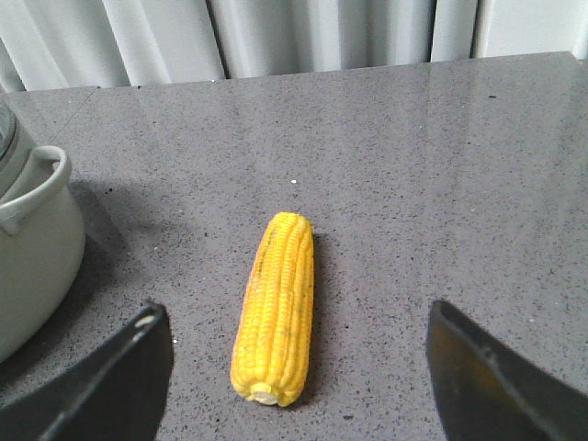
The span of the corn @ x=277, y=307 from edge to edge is 5.1 centimeters.
